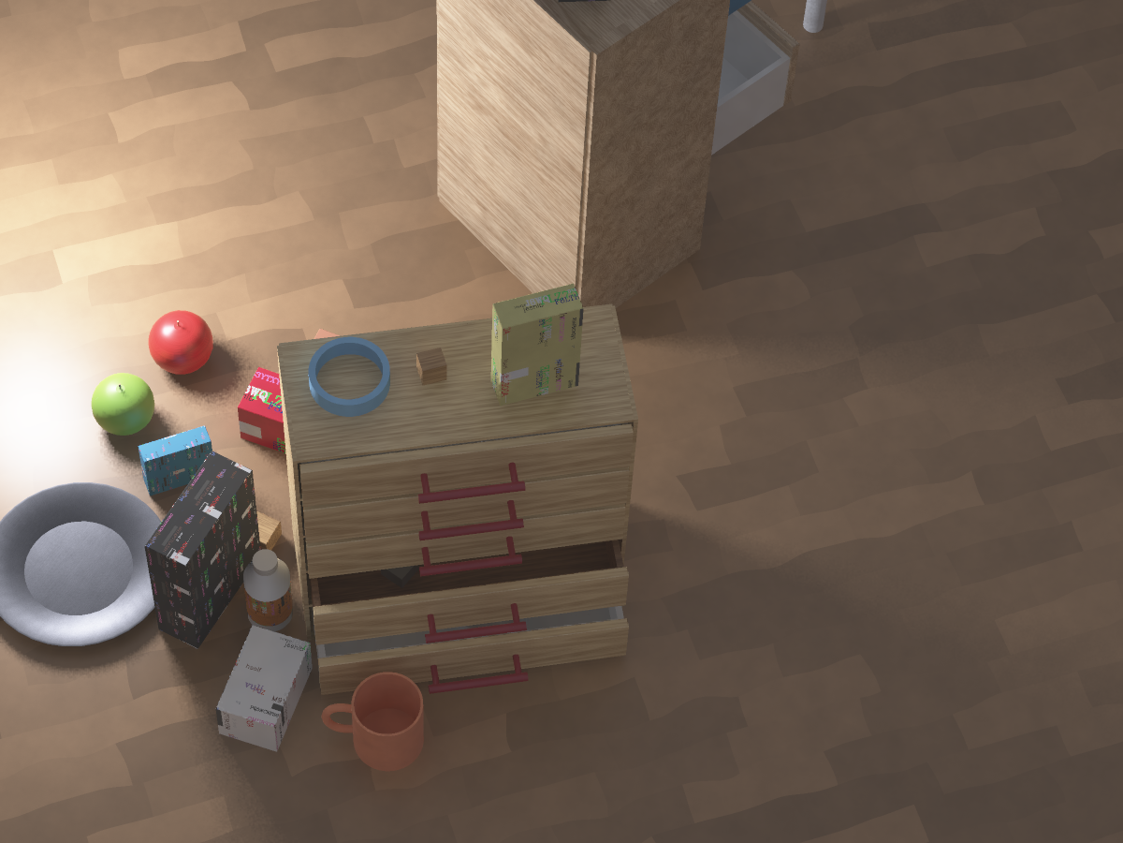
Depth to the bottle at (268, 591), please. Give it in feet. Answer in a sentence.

From the lens, the bottle at (268, 591) is about 12.0 ft away.

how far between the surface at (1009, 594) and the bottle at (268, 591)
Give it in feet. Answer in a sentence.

A string stretched from the surface at (1009, 594) to the bottle at (268, 591) would measure 3.0 ft.

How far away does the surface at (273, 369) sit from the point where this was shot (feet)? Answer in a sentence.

The surface at (273, 369) has a depth from the camera of 13.0 ft.

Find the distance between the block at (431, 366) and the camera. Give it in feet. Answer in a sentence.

The depth of the block at (431, 366) is 11.2 ft.

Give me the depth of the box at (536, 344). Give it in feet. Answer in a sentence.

The camera's distance to the box at (536, 344) comes out to 11.0 ft.

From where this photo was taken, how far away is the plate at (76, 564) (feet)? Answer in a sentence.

Along the camera's viewing axis, the plate at (76, 564) is 12.4 ft out.

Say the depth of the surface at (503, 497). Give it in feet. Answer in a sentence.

The range from the camera to the surface at (503, 497) is 11.5 ft.

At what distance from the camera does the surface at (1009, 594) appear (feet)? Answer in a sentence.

The surface at (1009, 594) has a depth from the camera of 12.5 ft.

